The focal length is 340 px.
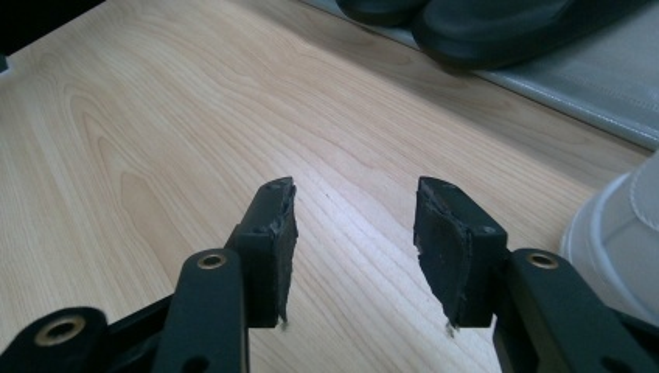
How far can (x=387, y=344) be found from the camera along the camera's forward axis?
162 mm

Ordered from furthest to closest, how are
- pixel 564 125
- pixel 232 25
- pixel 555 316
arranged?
pixel 232 25
pixel 564 125
pixel 555 316

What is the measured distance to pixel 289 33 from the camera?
323mm

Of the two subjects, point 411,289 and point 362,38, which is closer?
point 411,289

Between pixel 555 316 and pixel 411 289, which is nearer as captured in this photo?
pixel 555 316

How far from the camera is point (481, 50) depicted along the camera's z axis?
0.213 metres

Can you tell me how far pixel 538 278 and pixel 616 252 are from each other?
0.281 feet

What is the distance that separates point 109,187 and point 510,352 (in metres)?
0.283

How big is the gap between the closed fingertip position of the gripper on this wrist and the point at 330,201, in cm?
10.0

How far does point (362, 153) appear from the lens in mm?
228

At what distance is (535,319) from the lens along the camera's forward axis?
0.057 metres

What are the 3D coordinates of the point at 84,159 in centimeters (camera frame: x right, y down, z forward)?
(-20.6, -2.3, 28.3)

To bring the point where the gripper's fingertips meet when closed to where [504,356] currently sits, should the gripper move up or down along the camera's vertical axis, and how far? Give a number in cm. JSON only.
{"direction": "down", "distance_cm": 2.8}

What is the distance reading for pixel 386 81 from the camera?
0.261m

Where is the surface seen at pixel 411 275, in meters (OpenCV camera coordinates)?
(0.043, 0.047, 0.177)

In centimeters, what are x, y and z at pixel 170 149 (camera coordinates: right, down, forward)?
(-12.6, -2.9, 26.8)

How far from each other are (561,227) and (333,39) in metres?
0.232

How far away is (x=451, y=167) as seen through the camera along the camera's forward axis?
208 millimetres

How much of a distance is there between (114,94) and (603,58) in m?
0.406

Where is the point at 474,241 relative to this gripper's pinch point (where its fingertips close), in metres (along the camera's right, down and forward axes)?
(0.023, 0.005, -0.040)

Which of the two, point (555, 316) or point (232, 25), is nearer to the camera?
point (555, 316)

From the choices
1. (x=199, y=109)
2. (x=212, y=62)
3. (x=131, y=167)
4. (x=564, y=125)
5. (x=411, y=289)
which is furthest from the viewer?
(x=212, y=62)

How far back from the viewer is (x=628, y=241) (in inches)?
4.54

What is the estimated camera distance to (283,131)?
0.254 metres

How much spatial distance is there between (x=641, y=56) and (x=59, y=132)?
46.3 centimetres

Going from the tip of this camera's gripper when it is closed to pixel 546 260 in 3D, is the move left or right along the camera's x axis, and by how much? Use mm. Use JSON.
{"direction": "right", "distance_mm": 36}

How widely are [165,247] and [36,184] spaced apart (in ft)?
0.509
